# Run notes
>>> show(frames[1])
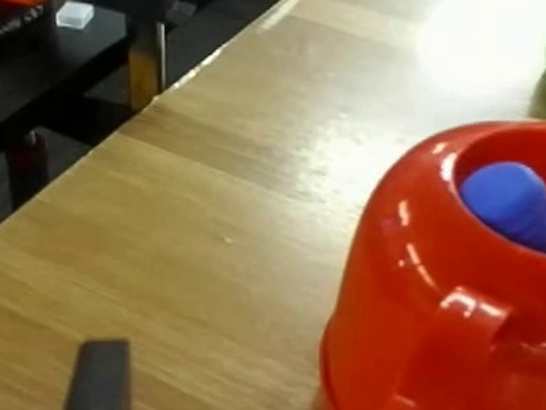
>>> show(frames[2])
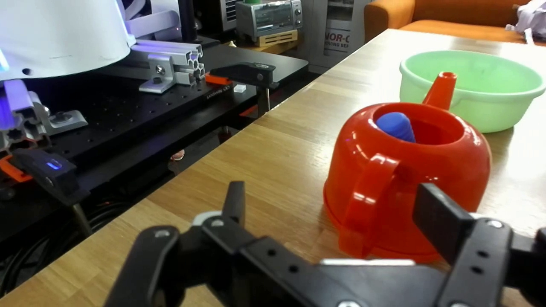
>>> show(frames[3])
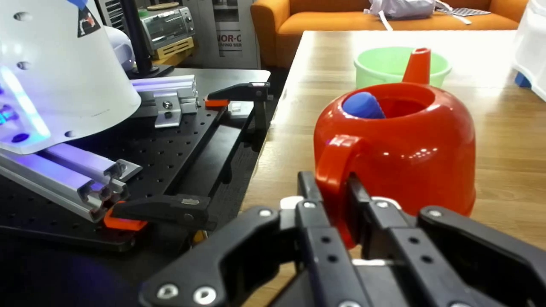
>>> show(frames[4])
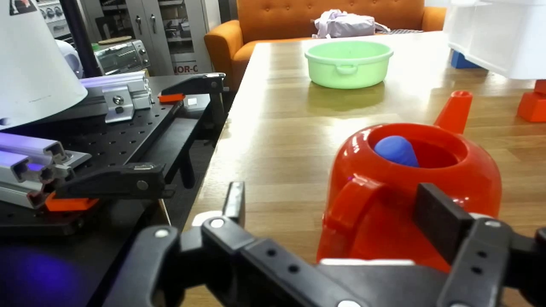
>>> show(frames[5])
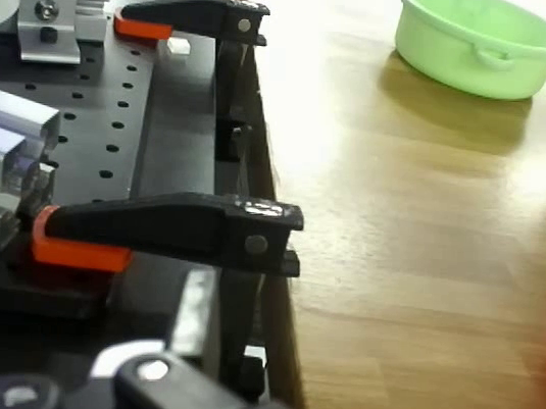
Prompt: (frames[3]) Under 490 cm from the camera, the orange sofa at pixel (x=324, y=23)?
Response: yes

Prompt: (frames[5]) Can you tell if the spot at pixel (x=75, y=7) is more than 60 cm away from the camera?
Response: no

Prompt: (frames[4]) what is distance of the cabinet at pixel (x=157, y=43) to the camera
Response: 233.5 cm

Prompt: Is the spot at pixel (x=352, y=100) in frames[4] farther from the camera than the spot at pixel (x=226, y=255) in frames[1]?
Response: yes

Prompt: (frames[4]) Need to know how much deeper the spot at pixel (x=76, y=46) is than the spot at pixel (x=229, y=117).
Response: 12.1 cm

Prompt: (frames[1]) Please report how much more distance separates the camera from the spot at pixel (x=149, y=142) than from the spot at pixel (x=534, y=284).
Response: 18.4 cm

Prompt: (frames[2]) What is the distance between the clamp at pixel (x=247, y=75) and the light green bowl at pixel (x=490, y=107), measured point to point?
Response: 28.2 cm

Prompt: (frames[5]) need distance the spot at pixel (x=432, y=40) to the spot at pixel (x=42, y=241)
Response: 43.6 cm

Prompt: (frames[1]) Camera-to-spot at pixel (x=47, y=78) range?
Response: 44.7 cm

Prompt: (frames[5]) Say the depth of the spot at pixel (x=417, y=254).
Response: 40.1 cm

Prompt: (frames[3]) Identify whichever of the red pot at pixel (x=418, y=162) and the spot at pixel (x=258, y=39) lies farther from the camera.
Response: the spot at pixel (x=258, y=39)

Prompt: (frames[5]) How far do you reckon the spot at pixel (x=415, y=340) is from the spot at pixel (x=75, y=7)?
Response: 28.2 cm

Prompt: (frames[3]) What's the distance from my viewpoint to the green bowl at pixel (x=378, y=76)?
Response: 49.9 cm

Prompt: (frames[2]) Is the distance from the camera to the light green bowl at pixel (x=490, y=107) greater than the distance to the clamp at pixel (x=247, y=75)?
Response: no

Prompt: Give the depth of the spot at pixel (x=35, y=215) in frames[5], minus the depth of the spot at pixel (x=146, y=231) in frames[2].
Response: 20.4 cm

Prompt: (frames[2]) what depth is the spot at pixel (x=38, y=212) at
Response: 24.8 cm

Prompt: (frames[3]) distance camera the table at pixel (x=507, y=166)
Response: 38.0 cm

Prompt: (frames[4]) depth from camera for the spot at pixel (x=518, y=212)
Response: 25.5 cm

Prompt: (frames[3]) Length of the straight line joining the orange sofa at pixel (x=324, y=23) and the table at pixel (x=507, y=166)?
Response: 211.3 cm

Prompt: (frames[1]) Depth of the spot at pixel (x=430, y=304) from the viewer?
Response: 25.4 cm

